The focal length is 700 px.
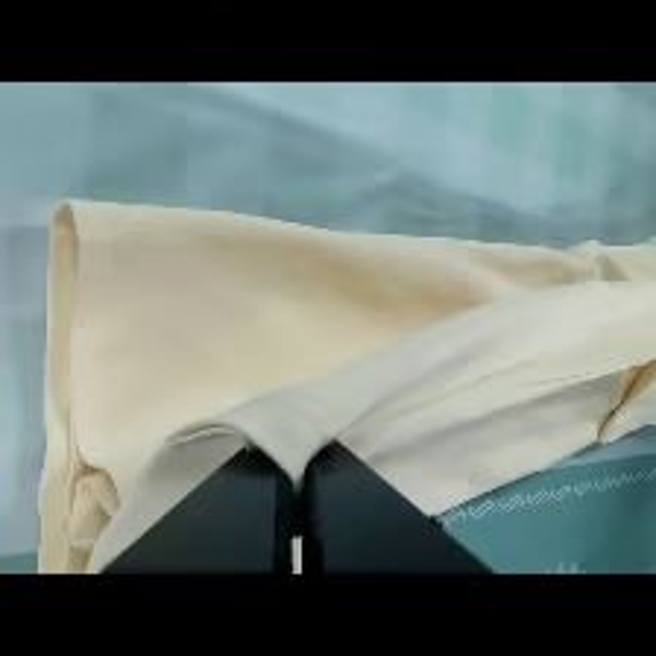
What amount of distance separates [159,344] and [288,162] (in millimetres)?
101

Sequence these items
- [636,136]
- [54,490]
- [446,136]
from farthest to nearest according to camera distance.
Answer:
[636,136] > [446,136] > [54,490]

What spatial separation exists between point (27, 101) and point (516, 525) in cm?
38.4

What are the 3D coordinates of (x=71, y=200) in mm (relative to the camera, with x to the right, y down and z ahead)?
(-79, -47, 238)

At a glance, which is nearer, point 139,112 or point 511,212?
point 139,112

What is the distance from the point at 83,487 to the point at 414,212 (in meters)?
0.217

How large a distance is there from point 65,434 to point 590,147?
1.327 feet

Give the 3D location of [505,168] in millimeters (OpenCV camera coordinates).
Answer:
(119, -102, 420)

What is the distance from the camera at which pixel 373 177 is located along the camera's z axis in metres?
0.344

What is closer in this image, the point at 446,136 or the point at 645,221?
the point at 446,136

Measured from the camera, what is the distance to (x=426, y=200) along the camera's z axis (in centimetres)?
37.2

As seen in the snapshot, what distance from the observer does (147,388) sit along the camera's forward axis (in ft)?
0.858

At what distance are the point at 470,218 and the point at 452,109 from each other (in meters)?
0.060

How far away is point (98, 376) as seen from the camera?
9.93 inches

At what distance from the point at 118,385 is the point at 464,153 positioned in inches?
9.42

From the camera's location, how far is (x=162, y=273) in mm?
265

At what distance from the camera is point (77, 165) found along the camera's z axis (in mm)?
245

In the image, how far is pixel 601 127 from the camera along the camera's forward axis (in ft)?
1.616

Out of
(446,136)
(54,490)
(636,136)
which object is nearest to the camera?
(54,490)

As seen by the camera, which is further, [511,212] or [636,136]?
[636,136]

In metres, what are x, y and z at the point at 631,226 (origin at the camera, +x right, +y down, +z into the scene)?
(0.250, -0.087, 0.540)

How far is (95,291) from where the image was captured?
0.826ft

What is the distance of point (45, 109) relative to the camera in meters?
0.237
